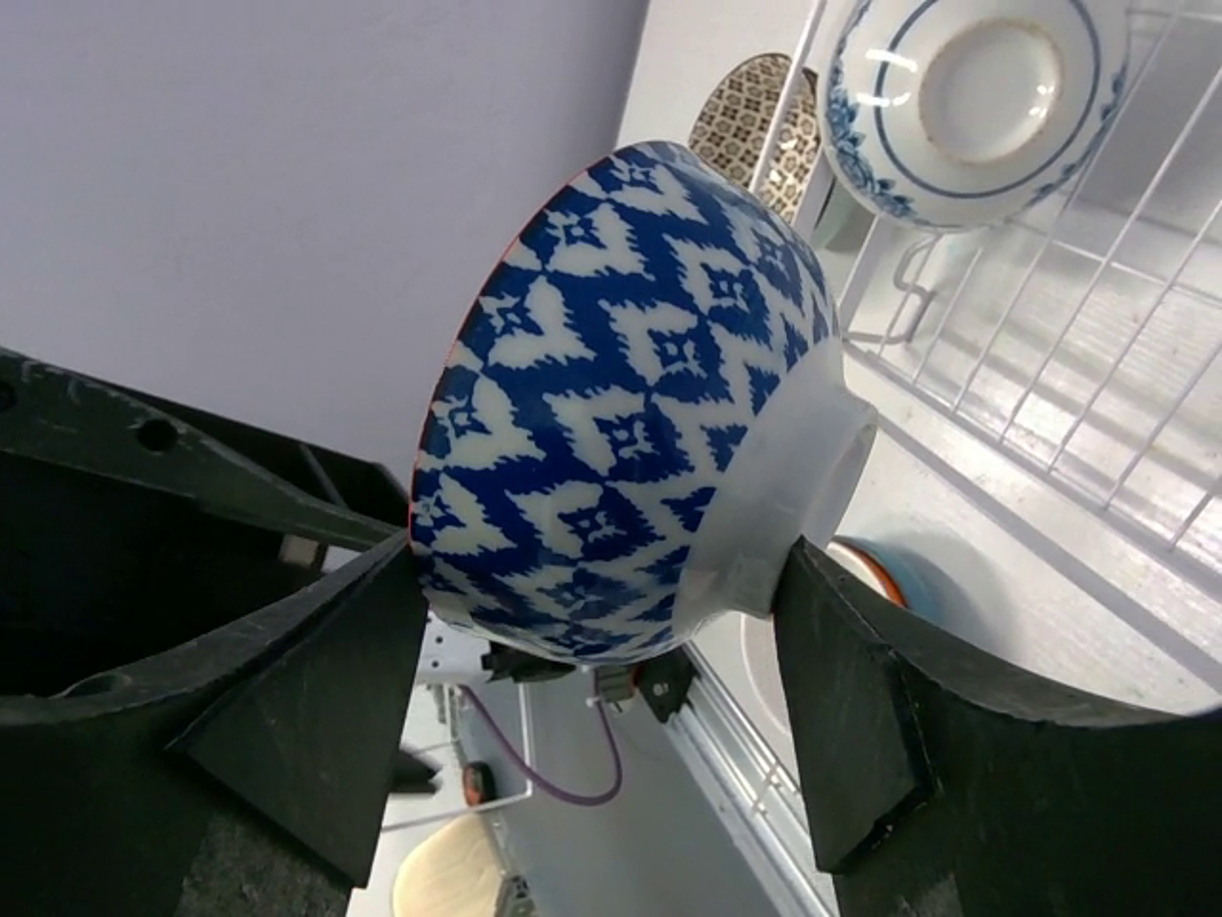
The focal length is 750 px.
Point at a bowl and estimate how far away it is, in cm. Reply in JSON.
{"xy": [642, 425], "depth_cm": 11.7}
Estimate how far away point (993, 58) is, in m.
0.26
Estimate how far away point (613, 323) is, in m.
0.12
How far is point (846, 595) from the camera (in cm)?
10.7
